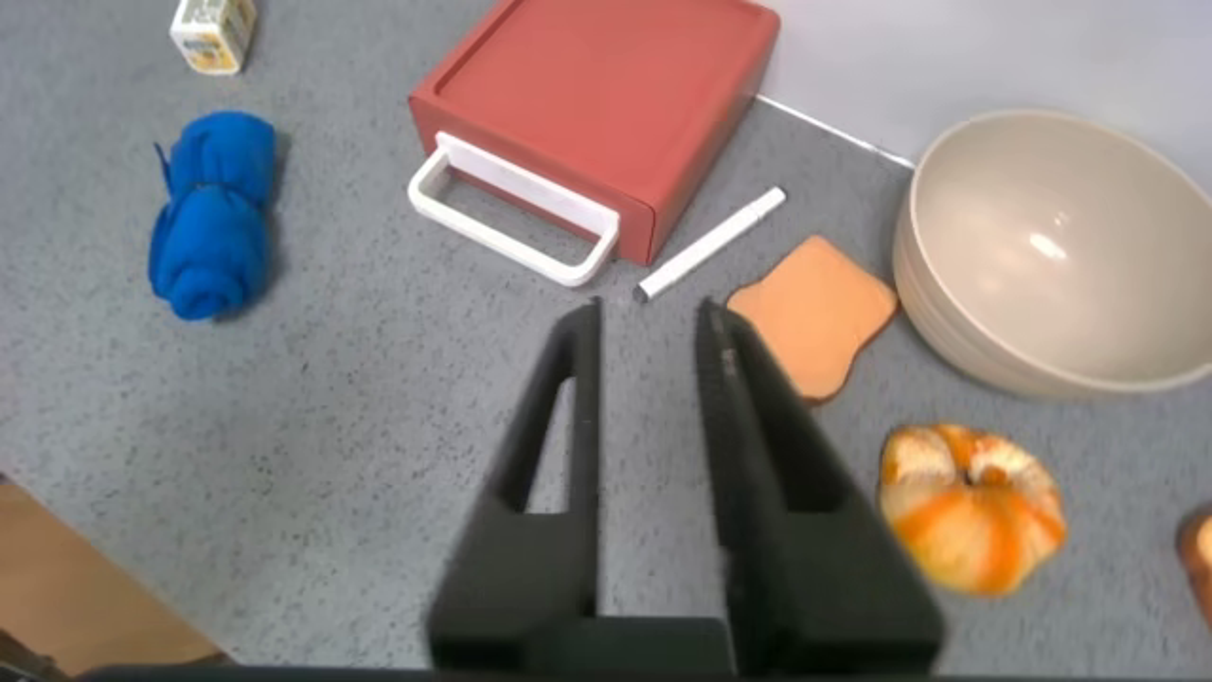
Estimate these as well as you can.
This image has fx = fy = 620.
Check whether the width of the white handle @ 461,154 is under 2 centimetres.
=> no
